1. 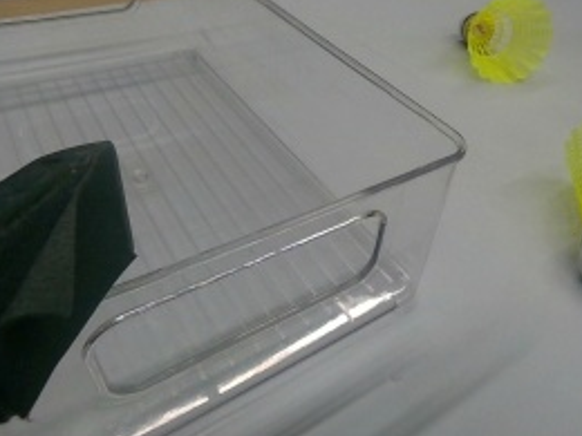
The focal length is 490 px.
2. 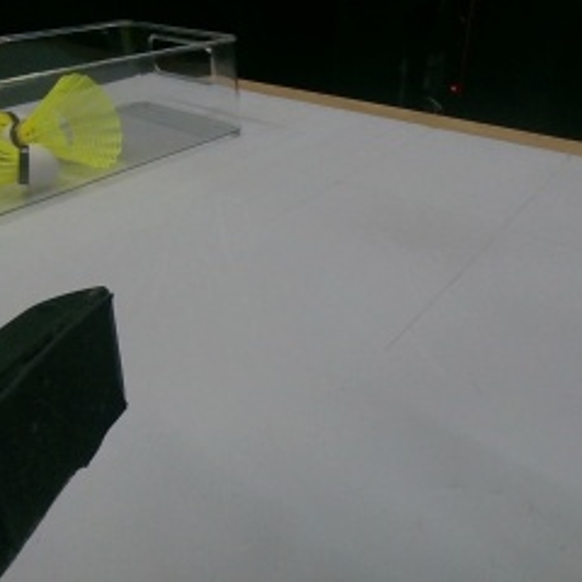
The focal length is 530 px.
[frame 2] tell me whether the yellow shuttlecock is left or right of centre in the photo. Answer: left
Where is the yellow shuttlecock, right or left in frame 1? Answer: right
